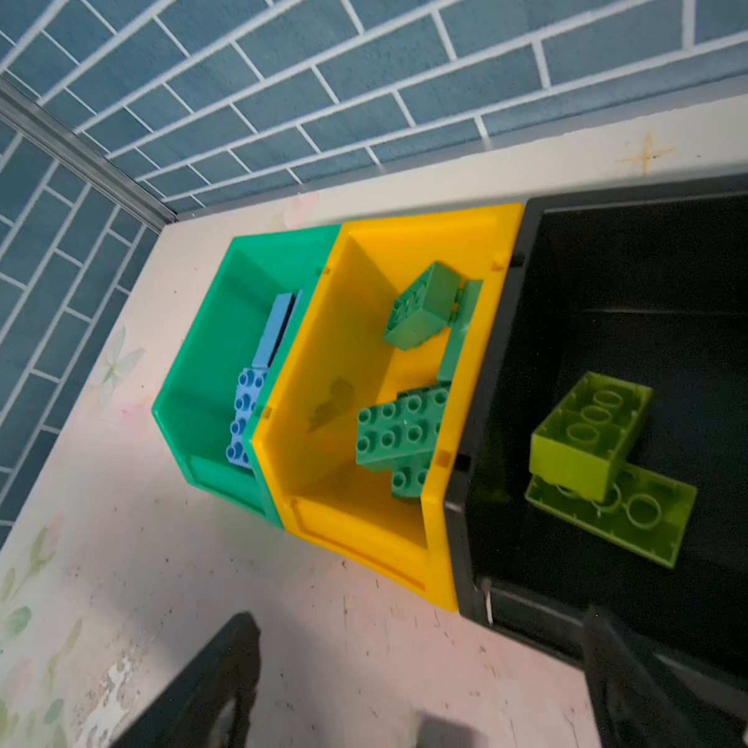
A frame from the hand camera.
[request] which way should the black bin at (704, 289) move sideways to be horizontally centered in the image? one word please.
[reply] Left
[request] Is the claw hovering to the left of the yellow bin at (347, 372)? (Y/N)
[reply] N
